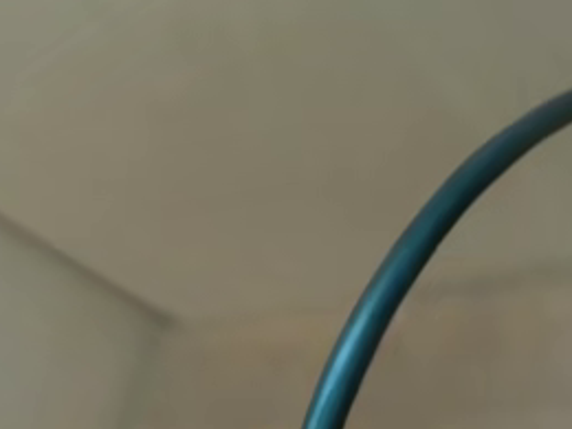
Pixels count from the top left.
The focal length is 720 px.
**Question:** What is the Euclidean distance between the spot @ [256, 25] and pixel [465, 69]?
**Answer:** 15.2 centimetres

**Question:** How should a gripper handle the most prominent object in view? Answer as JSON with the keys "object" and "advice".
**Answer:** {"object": "curved teal tube or cable", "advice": "Close the fingers across its narrow width, grip gently, and avoid bending it sharply, since both ends are out of view and may be attached to something."}

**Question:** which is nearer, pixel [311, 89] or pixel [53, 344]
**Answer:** pixel [311, 89]

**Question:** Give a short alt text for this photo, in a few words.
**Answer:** Curved teal tube against blurry beige surfaces

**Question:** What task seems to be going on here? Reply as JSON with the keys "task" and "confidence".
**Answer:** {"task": "unclear; only a curved teal tube or cable is in view against plain beige surfaces, with no action visible", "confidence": "low"}

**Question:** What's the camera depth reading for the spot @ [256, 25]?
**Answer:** 51.6 centimetres

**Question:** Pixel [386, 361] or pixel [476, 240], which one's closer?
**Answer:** pixel [476, 240]

